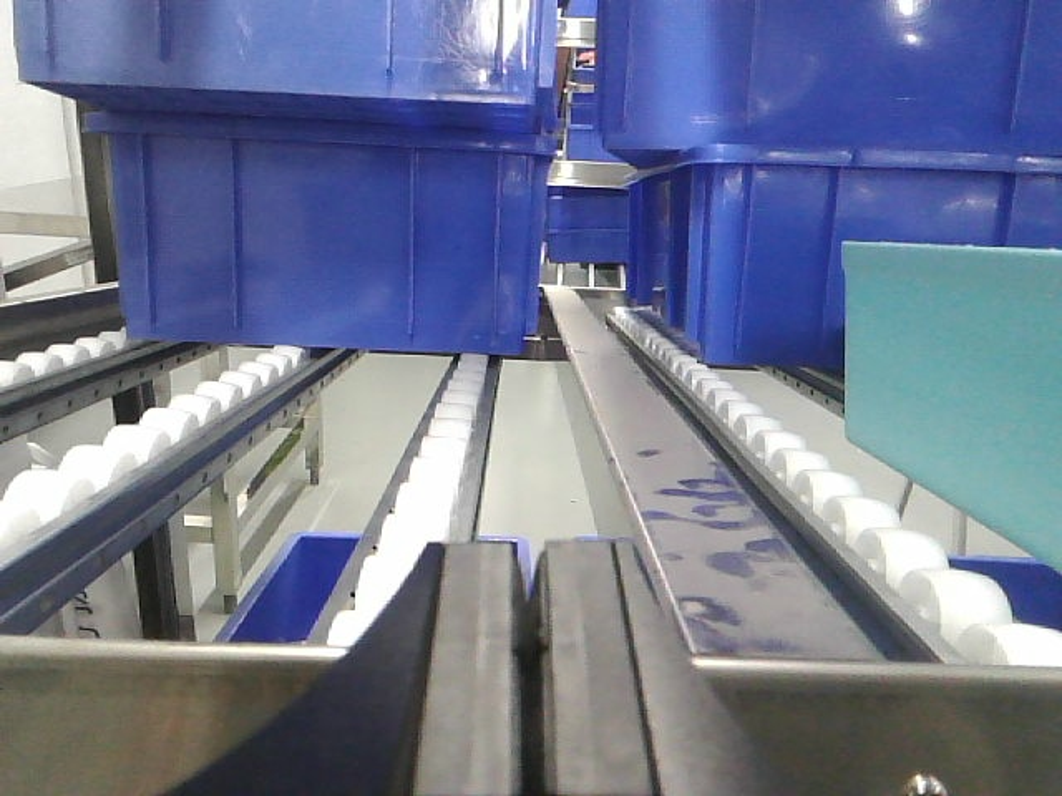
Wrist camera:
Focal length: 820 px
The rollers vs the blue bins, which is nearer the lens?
rollers

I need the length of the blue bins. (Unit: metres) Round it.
0.31

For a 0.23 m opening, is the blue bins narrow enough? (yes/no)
Yes.

